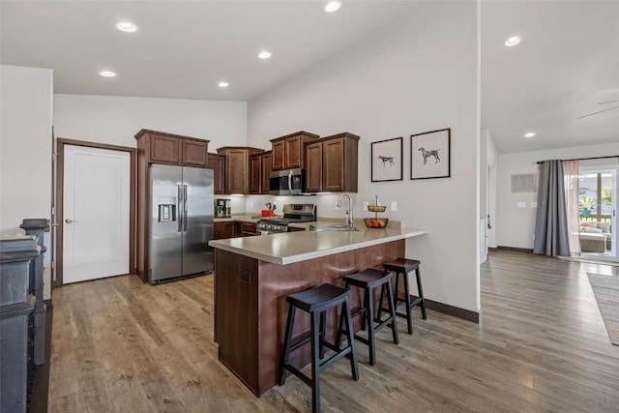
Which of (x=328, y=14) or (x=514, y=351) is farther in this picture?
(x=328, y=14)

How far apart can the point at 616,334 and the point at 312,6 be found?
14.6 ft

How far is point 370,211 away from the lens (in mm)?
3527

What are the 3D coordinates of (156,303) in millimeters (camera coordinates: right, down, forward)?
(-1863, 1175, 3385)

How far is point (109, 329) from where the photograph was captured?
106 inches

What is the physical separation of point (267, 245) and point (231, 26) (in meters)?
2.71

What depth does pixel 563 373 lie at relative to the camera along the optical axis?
2.02 metres

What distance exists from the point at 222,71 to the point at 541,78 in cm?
482

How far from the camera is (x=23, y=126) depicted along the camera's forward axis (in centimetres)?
316

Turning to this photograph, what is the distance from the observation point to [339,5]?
311 centimetres

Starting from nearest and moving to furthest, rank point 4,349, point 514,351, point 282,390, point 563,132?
point 4,349, point 282,390, point 514,351, point 563,132

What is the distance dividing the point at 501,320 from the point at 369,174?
221 centimetres

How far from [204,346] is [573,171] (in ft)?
26.7

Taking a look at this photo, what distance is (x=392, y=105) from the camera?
356 centimetres

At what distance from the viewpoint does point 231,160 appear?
5.53m

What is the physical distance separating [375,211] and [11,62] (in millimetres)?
4545

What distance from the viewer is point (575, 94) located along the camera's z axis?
4438 millimetres

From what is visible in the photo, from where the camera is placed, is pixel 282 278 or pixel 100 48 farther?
pixel 100 48

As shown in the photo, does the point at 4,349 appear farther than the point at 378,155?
No

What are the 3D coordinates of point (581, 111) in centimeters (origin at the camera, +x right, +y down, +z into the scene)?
(477, -166, 488)

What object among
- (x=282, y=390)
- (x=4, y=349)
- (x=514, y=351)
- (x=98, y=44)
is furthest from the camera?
(x=98, y=44)

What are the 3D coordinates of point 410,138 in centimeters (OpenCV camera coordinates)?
(123, -82, 338)

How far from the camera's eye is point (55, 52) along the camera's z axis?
3191 mm
